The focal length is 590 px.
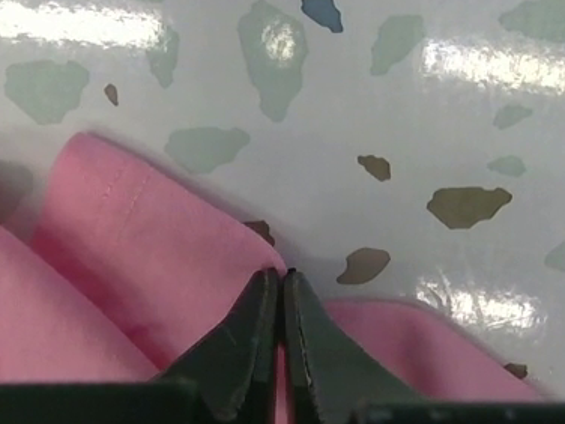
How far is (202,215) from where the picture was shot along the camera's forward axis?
146mm

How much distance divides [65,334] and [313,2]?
97 mm

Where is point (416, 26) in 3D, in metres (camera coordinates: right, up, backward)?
(0.030, 0.042, -0.133)

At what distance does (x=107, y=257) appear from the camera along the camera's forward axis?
0.15 metres

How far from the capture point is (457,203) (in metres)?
0.14

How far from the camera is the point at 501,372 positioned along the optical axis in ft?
0.49

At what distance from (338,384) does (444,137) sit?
7.9 centimetres

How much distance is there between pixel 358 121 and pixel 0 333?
10.0cm

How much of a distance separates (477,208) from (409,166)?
1.9cm

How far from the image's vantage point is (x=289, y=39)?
13.6 cm

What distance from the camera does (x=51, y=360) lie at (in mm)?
142

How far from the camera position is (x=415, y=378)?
0.492 feet

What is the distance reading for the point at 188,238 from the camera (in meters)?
0.15

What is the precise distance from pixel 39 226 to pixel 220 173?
4.9 centimetres

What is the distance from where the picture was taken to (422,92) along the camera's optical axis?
0.14 m

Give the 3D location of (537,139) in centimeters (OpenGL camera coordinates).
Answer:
(5.9, 1.7, -13.6)

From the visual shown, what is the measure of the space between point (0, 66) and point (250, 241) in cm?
7.5

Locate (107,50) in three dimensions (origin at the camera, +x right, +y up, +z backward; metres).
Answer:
(-0.042, 0.039, -0.141)
